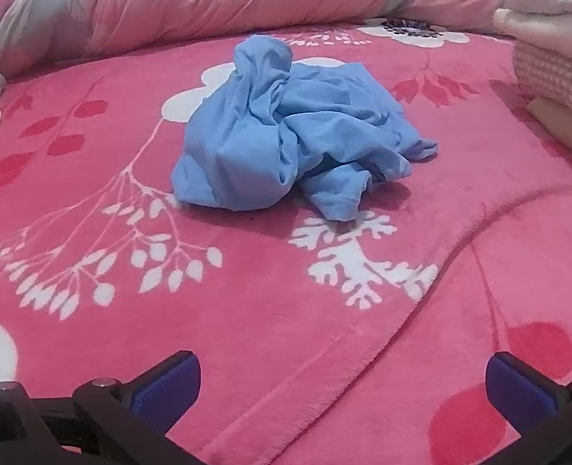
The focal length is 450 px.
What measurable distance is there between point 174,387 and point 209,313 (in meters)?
0.143

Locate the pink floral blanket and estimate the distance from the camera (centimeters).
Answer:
(272, 299), 26.7 centimeters

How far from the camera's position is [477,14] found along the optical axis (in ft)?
2.642

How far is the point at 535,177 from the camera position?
1.298ft

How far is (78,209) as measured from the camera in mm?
352

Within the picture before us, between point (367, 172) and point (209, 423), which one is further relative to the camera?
point (367, 172)

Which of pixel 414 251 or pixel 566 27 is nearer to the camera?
pixel 414 251

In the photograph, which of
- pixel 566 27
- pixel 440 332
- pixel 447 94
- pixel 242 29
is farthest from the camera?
pixel 242 29

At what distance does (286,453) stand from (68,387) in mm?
124

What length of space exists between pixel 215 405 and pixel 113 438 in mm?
151

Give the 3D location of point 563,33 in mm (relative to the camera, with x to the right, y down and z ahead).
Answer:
(291, -223, 385)

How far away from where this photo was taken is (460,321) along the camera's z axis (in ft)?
0.823

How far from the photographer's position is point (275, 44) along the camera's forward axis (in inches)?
15.05

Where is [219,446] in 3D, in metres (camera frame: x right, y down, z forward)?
(-0.034, 0.100, 0.194)

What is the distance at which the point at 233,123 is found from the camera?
319 millimetres

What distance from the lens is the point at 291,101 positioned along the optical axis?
0.355 meters

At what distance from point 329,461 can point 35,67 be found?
2.493 ft

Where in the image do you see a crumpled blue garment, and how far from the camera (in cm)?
(294, 135), 32.3 cm

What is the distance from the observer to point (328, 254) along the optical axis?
299 mm
